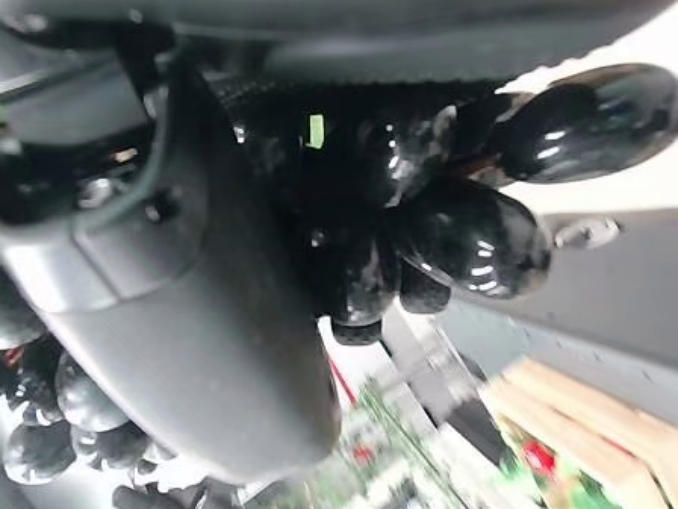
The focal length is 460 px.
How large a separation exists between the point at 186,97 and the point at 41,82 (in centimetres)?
1.6

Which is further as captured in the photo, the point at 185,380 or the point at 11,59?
the point at 185,380

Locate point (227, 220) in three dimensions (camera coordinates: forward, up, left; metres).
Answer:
(0.061, 0.005, 0.016)

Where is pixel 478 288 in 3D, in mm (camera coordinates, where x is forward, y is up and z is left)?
(94, -7, -27)

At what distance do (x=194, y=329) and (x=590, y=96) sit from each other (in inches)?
3.16

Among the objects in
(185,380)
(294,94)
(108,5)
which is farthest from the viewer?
(294,94)

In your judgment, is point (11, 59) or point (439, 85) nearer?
point (11, 59)

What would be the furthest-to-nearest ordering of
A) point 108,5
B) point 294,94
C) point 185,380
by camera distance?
1. point 294,94
2. point 185,380
3. point 108,5

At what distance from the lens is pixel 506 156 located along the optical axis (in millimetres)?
94

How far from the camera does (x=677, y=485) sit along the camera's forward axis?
0.67 meters

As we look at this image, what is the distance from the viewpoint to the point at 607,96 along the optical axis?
0.286 ft

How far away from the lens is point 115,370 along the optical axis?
0.200 feet

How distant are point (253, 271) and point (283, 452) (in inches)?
1.52

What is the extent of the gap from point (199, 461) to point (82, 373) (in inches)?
1.57

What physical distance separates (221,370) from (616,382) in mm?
801

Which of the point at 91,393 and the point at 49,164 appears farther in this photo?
the point at 91,393

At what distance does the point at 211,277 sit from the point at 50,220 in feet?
0.07

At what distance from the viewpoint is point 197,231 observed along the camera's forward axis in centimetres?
5.6

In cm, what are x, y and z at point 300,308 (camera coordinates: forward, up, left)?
(8.2, -1.0, 0.8)

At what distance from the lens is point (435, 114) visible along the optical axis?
0.08m

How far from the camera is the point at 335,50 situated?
5.2 cm

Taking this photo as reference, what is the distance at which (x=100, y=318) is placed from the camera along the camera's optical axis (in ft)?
0.18

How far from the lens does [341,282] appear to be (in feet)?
0.31
